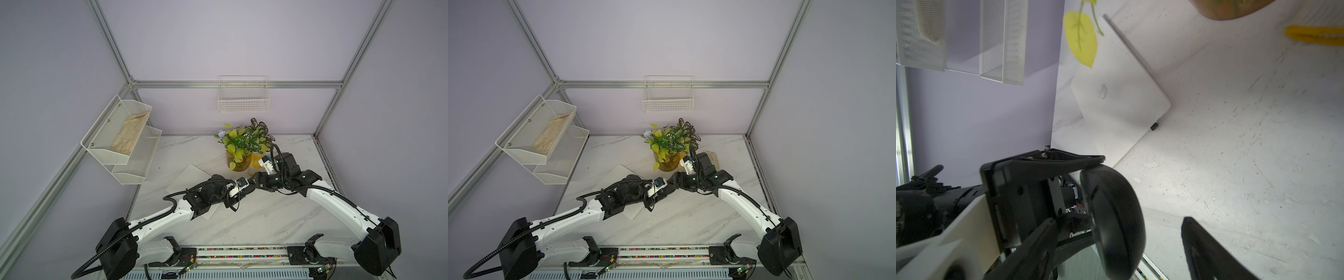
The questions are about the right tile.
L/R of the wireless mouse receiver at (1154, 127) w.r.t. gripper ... right
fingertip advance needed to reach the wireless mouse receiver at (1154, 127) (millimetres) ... 204
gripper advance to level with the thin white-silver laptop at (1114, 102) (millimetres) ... 294
